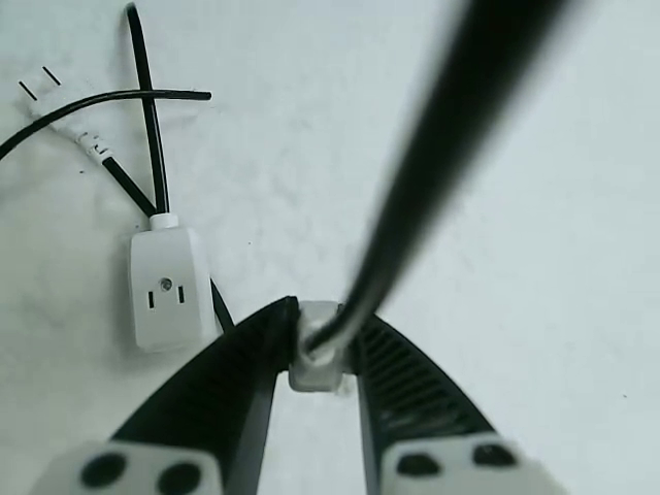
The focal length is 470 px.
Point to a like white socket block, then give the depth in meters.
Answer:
(166, 284), 0.190 meters

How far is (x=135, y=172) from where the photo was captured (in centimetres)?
22.1

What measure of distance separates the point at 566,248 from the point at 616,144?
0.244 ft

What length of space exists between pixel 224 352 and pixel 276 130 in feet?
0.50

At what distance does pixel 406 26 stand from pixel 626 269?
17.8cm

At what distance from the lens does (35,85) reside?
0.23 m

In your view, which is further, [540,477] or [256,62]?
[256,62]

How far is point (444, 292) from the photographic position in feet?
0.74

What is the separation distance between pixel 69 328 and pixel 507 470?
0.602 ft

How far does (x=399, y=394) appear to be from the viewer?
95 mm

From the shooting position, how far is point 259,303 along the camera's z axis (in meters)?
0.21

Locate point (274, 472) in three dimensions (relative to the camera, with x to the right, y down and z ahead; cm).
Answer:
(-2.0, 9.6, 19.4)

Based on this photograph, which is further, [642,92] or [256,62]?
[642,92]

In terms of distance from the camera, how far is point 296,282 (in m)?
0.22

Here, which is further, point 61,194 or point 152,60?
point 152,60

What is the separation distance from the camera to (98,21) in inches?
9.51

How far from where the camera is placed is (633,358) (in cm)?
23.1

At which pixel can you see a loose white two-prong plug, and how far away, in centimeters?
[50,95], 22.3 centimeters

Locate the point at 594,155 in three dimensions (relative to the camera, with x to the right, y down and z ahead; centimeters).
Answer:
(15.0, -4.8, 26.2)
